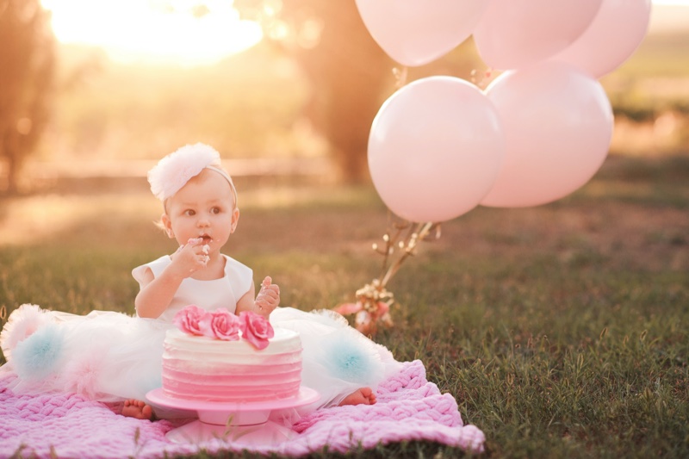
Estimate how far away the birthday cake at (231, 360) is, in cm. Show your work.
Edge pixels: (164, 350), (302, 364)
Physical size: about 35.6 cm
Apparent size = sqrt((302 - 164)^2 + (364 - 350)^2) = 139 px
Focal length: about 790 px
Depth = focal length * physical size / apparent size = 790 * 35.6 / 139 = 202.3 cm
